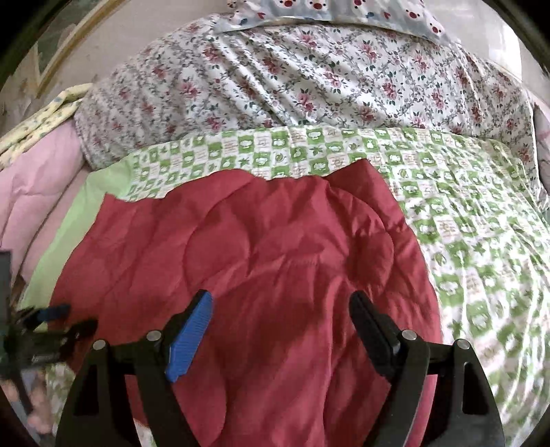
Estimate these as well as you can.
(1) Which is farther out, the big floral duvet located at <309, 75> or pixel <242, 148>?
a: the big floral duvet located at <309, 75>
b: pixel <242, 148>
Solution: b: pixel <242, 148>
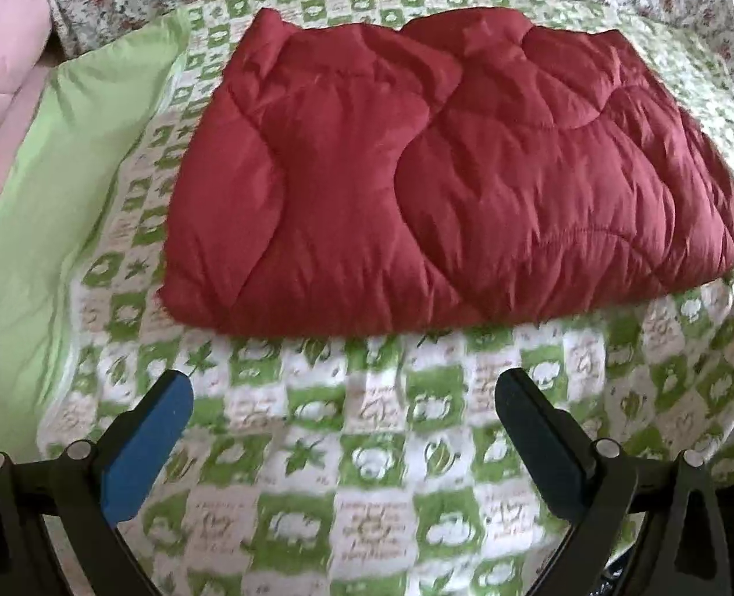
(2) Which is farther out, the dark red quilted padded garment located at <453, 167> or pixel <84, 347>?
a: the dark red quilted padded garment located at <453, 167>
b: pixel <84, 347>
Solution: b: pixel <84, 347>
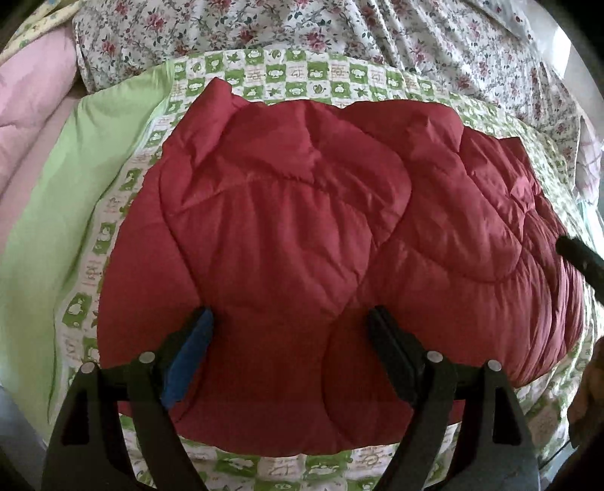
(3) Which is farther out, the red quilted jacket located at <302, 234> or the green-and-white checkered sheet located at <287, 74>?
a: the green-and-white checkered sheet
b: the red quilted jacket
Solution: a: the green-and-white checkered sheet
